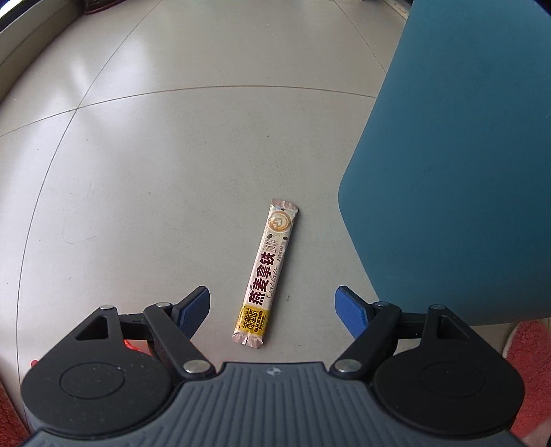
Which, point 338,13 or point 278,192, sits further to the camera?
point 338,13

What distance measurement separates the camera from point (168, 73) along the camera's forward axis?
0.362 m

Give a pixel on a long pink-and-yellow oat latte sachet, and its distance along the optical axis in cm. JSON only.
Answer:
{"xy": [271, 261], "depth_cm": 25.4}

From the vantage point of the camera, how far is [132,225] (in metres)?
0.263

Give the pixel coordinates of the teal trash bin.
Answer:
[464, 154]

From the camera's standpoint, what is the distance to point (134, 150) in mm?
299

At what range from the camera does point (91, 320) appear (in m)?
0.075

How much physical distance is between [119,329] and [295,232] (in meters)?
0.220

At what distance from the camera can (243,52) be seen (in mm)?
399

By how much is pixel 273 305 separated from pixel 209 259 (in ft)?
0.260

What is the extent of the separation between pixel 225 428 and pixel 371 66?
1.894 ft

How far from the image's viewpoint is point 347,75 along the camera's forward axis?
0.399m

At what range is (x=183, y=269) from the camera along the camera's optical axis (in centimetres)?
25.1

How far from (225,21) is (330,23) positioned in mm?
268

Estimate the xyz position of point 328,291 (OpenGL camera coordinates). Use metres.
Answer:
(0.054, -0.063, -0.256)

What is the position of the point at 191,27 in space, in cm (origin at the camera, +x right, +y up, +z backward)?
(-19.3, 47.2, -43.8)

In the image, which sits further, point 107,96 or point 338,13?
point 338,13

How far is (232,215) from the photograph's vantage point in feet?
0.911

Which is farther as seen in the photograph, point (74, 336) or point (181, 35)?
point (181, 35)
